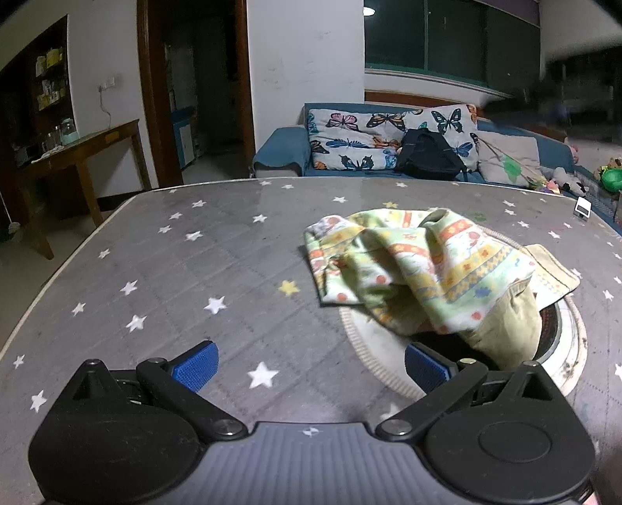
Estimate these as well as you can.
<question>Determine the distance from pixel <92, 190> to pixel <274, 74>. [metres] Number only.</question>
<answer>1.463</answer>
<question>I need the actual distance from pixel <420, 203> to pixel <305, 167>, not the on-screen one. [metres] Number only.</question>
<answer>1.054</answer>
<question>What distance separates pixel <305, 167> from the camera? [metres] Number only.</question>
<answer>1.447</answer>
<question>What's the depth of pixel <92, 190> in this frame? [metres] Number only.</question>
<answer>1.465</answer>
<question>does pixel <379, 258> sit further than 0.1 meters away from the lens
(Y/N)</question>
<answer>Y.</answer>
